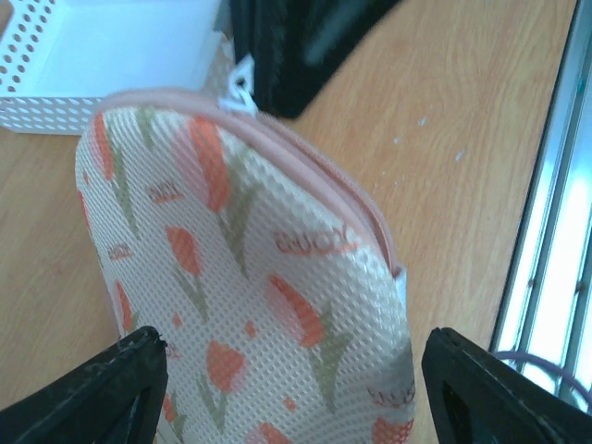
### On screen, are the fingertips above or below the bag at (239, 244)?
below

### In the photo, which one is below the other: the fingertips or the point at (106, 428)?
the point at (106, 428)

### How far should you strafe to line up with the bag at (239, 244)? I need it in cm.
left: 1.7

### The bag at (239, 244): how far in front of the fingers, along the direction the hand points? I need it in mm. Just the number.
22

